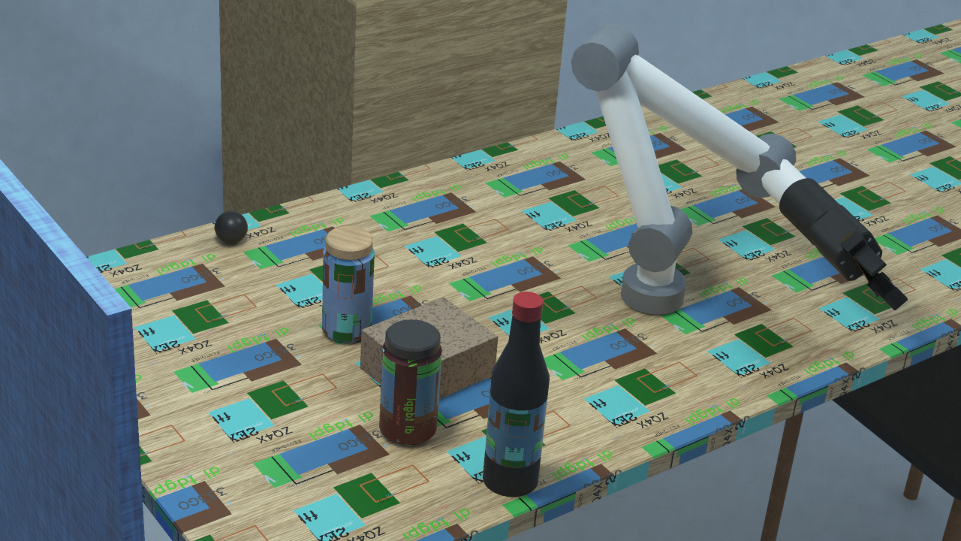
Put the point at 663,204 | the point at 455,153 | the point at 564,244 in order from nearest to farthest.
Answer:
the point at 663,204
the point at 564,244
the point at 455,153

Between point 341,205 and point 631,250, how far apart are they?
1.425 ft

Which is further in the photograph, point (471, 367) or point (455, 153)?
point (455, 153)

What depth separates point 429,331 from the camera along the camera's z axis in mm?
1735

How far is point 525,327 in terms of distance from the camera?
1.617 meters

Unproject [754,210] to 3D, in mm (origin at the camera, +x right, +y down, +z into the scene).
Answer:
(386, -85, 2273)

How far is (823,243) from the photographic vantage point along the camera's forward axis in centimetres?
194.5

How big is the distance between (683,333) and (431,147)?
1313 millimetres

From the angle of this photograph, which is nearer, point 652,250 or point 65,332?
point 65,332

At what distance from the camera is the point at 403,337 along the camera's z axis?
1.722 m

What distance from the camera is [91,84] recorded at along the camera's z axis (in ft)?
14.830

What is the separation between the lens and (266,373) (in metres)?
1.870

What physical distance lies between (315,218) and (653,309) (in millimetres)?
479

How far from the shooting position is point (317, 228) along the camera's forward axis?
215.2 cm

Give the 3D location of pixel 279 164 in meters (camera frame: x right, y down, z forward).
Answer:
(-0.421, -0.222, 3.386)

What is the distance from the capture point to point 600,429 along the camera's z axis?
71.83 inches

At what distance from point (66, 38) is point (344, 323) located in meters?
3.129

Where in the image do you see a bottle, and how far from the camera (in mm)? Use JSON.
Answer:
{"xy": [517, 404], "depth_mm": 1650}
